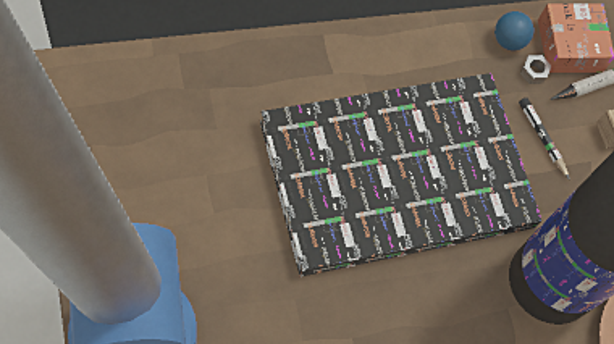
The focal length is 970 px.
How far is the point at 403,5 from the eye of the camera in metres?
1.572

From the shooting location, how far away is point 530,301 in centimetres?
87.8

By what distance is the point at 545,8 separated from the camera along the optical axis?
3.316ft

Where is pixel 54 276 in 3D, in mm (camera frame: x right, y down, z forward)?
(-150, 63, 579)

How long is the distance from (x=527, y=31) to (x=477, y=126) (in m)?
0.118

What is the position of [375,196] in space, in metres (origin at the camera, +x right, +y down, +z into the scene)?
(0.065, 0.023, 0.907)

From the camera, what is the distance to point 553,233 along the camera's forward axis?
2.626 ft

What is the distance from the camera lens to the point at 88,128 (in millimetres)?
923

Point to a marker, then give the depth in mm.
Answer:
(590, 84), 992 mm

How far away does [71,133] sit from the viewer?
0.466m

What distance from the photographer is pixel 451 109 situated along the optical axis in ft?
3.130

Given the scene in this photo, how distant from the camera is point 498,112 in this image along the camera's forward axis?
95.9 cm
